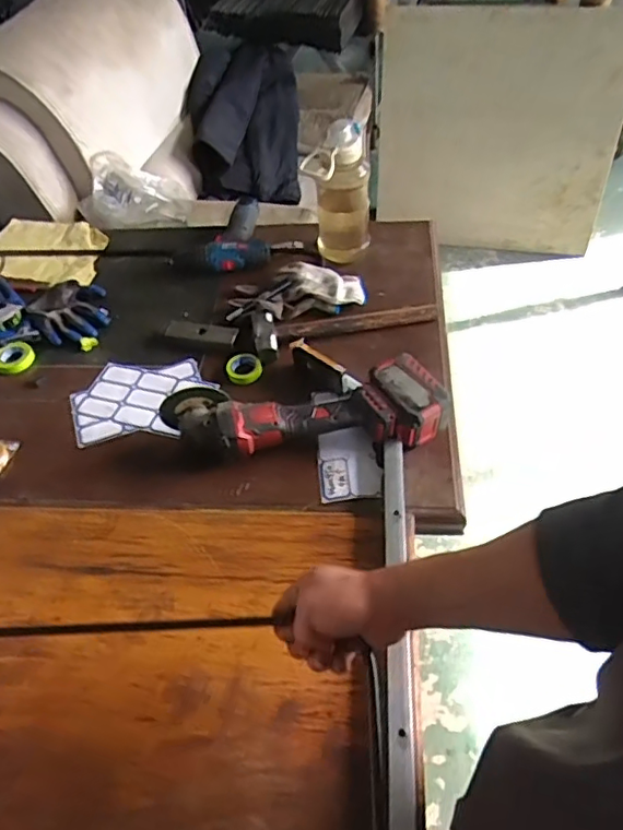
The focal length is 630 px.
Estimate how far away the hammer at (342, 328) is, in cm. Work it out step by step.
Edge pixels: (269, 345), (435, 306)
Real size across the line of sight ≈ 28.5 cm
Apparent size = √((435 − 269)² + (345 − 306)²) = 171 px
Depth = focal length × real size ÷ apparent size = 630 × 28.5 ÷ 171 = 105.0 cm
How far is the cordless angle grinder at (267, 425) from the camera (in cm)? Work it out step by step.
Edge pixels: (160, 405), (446, 393)
Real size across the line of sight ≈ 40.9 cm
Apparent size = √((446 − 160)² + (405 − 393)²) = 286 px
Depth = focal length × real size ÷ apparent size = 630 × 40.9 ÷ 286 = 90.1 cm
